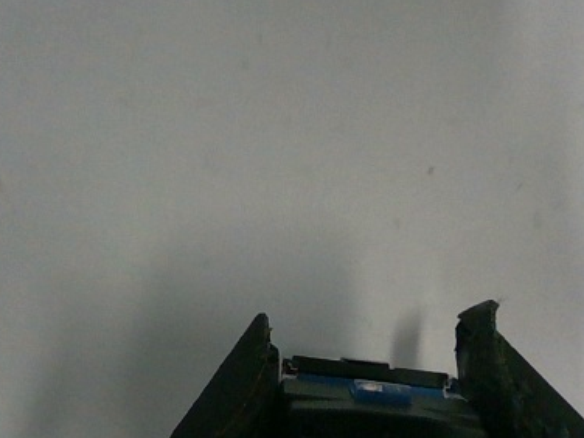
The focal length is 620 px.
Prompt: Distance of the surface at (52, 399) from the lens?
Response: 13 cm.

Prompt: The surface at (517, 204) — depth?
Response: 13 cm.

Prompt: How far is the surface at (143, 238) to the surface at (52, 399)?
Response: 4 cm.

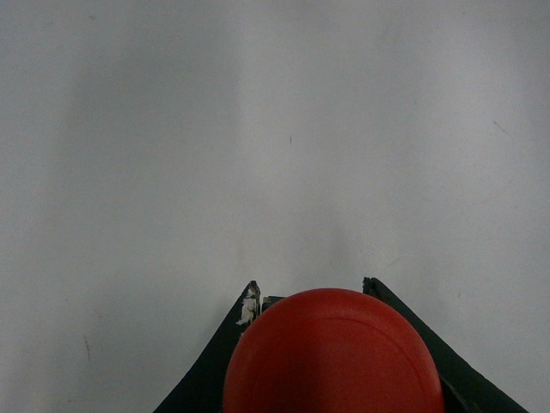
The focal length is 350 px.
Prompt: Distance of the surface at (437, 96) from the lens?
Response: 15 cm.

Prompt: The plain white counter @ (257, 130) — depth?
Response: 14 cm.

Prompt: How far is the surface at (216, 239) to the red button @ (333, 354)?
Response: 8 cm.

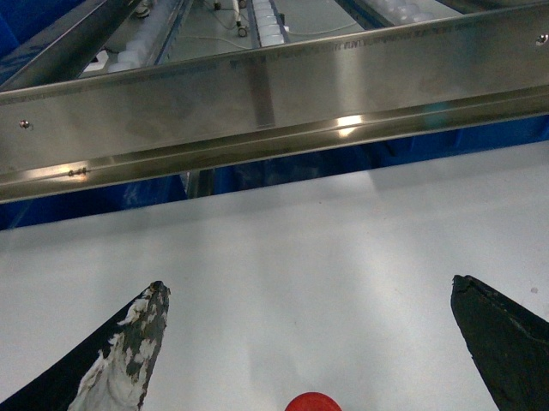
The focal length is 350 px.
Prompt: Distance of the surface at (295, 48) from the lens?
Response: 25 cm.

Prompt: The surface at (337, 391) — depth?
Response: 27 cm.

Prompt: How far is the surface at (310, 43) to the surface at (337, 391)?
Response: 26 cm.

